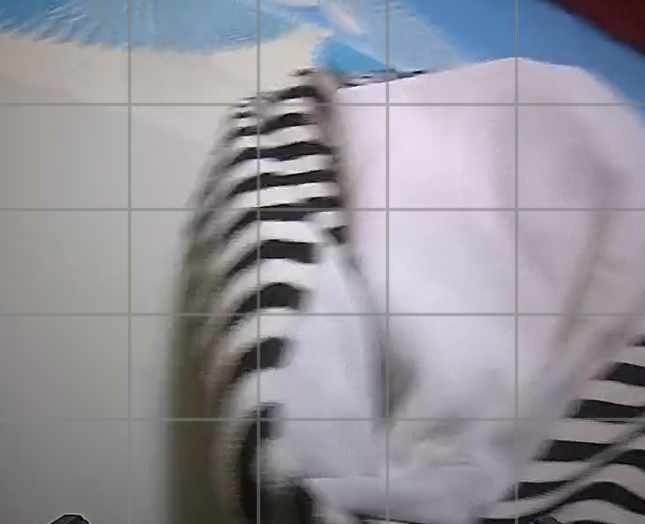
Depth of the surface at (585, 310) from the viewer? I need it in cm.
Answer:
22.6 centimeters.
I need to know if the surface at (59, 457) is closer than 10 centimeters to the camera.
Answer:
No.
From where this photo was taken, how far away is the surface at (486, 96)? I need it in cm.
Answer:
29.7 centimeters.
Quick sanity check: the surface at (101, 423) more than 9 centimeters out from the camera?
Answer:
Yes.
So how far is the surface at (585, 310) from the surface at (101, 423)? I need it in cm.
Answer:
18.2 centimeters.
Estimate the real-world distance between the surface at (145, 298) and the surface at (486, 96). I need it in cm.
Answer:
18.0 centimeters.
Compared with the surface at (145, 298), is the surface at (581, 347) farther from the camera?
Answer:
No.
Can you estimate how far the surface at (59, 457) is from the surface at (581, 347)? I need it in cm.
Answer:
18.7 centimeters.
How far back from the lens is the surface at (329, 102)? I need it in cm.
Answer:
28.4 centimeters.
